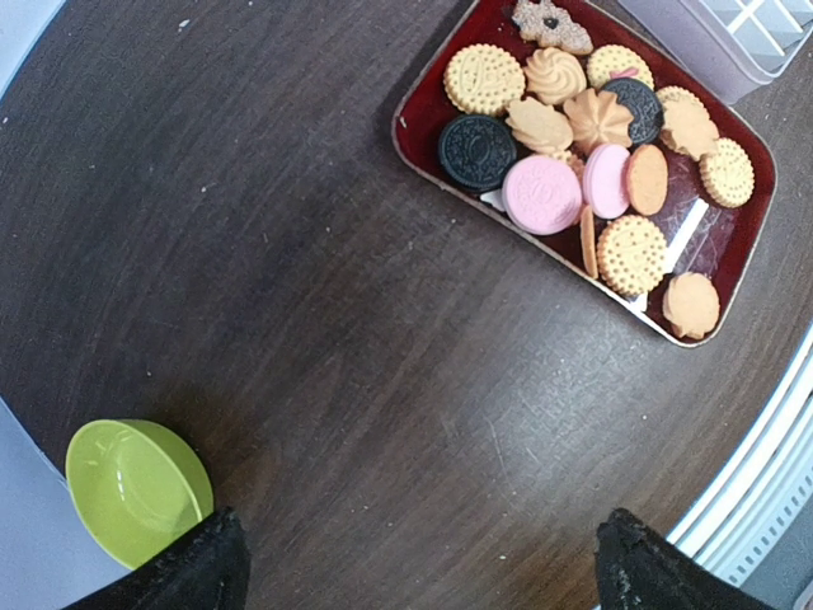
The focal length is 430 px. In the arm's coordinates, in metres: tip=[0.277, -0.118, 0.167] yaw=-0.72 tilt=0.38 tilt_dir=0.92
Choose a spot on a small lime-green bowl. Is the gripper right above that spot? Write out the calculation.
Small lime-green bowl: at (134, 489)
Where the gripper would land: (429, 395)
Offset right in the image ≈ -0.211 m
Offset up in the image ≈ -0.078 m
Image right, in the arm's axes = (cos(yaw), sin(yaw)) = (cos(-0.72), sin(-0.72)) = (0.752, -0.659)
Image up, in the arm's axes = (-sin(yaw), cos(yaw)) = (0.659, 0.752)
Move = offset right · image right + offset up · image up = -0.211 · (0.752, -0.659) + (-0.078) · (0.659, 0.752) = (-0.210, 0.080) m
New position = tip + move = (0.277, -0.118) + (-0.210, 0.080) = (0.067, -0.038) m
Distance to move = √((-0.210)² + 0.080²) = 0.225 m
Lined up (within 0.02 m)? 0.225 ≥ 0.02, so no
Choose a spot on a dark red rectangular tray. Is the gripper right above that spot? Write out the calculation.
Dark red rectangular tray: at (409, 127)
Where the gripper would land: (429, 395)
Offset right in the image ≈ -0.013 m
Offset up in the image ≈ 0.155 m
Image right, in the arm's axes = (cos(yaw), sin(yaw)) = (cos(-0.72), sin(-0.72)) = (0.752, -0.659)
Image up, in the arm's axes = (-sin(yaw), cos(yaw)) = (0.659, 0.752)
Move = offset right · image right + offset up · image up = -0.013 · (0.752, -0.659) + 0.155 · (0.659, 0.752) = (0.092, 0.125) m
New position = tip + move = (0.277, -0.118) + (0.092, 0.125) = (0.369, 0.007) m
Distance to move = √(0.092² + 0.125²) = 0.155 m
Lined up (within 0.02 m)? 0.155 ≥ 0.02, so no
